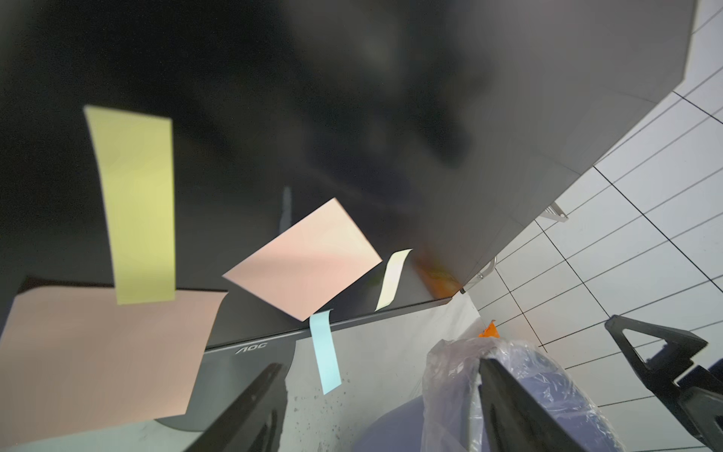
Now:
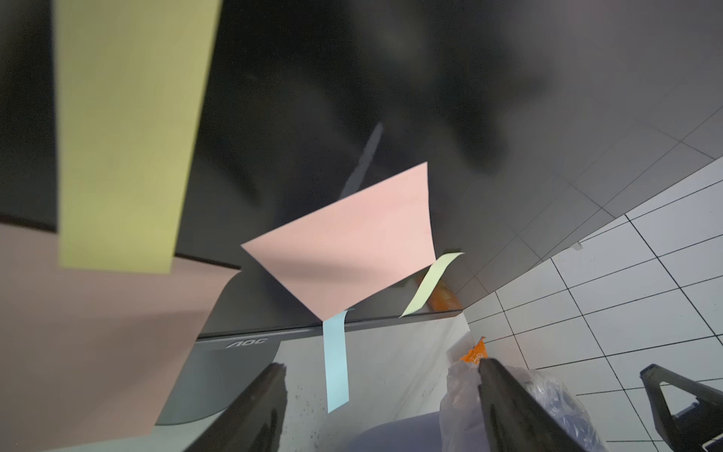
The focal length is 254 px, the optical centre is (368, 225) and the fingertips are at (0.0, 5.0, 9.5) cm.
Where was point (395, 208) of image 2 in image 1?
[327, 230]
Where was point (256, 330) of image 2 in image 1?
[257, 336]
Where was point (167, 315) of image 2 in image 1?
[174, 330]
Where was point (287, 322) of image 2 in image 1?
[281, 327]
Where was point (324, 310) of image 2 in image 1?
[298, 311]
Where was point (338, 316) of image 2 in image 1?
[318, 318]
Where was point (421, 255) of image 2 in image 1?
[364, 260]
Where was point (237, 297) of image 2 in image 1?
[233, 312]
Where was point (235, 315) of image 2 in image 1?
[236, 327]
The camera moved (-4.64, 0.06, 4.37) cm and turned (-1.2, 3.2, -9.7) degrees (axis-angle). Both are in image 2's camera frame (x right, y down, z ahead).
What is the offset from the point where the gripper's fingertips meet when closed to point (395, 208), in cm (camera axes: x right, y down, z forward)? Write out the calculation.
In image 1: (327, 230)
Lens distortion: small
Corrected for the turn = (327, 230) rotated by (1.2, -3.2, 9.7) degrees = (313, 216)
Disparity in x = 313 − 395 = -82 px
Pixels from centre = 313 − 368 = -55 px
Depth = (focal length × move right − pixels from centre × move ahead) / disparity = (254 × (-4.64) − (-55) × 4.37) / (-82) = (-1178.56 − (-240.35)) / (-82) = -938.21 / (-82) = 11.4 cm
Right of the camera = (x − centre x) × depth / focal length = (395 − 368) × 11.4 / 254 = 1.2 cm
Down from the camera = (y − centre y) × depth / focal length = (208 − 225) × 11.4 / 254 = -0.8 cm
Offset = (right, down, depth) − fingertips = (1.2, -0.8, 11.4) − (0.0, 5.0, 9.5) = (1.2, -5.8, 1.9) cm
Would closing now pinch that exact spot? no
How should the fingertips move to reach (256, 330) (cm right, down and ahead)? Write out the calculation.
In image 1: (257, 336)
Lens distortion: small
Corrected for the turn = (257, 336) rotated by (1.2, -3.2, 9.7) degrees = (223, 311)
Disparity in x = 223 − 256 = -33 px
Pixels from centre = 223 − 368 = -145 px
Depth = (focal length × move right − pixels from centre × move ahead) / disparity = (254 × (-4.64) − (-145) × 4.37) / (-33) = (-1178.56 − (-633.65)) / (-33) = -544.91 / (-33) = 16.5 cm
Right of the camera ≈ -7.3 cm
Down from the camera ≈ 6.4 cm
Offset = (right, down, depth) − fingertips = (-7.3, 6.4, 16.5) − (0.0, 5.0, 9.5) = (-7.3, 1.4, 7.0) cm
Would closing now pinch that exact spot? no
